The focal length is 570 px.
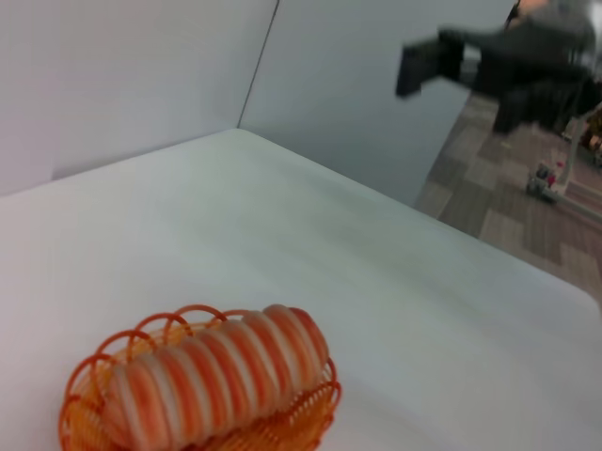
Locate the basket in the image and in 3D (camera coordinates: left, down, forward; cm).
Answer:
(312, 413), at (-1.1, 11.3, 34.9)

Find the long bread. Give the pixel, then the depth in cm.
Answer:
(214, 377), 31.2 cm

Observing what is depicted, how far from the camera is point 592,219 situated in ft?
12.549

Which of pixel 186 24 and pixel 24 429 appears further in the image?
pixel 186 24

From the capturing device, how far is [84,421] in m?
0.295

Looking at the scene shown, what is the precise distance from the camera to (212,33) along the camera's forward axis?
695mm

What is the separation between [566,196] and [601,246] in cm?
64.8

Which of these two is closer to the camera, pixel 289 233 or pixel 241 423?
pixel 241 423

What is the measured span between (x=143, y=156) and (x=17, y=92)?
225mm

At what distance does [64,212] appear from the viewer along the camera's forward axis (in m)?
0.518

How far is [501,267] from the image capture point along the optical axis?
756 mm

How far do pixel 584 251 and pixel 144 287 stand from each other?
3.211 meters

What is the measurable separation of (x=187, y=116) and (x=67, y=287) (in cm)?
36.5

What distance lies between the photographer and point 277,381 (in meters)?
0.333

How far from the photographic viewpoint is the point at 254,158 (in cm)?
80.2

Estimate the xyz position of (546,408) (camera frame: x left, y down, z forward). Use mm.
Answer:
(-218, 157, 503)

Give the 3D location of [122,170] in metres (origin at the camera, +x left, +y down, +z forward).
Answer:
(0.188, -0.064, 0.631)

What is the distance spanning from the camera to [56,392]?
34.3 centimetres
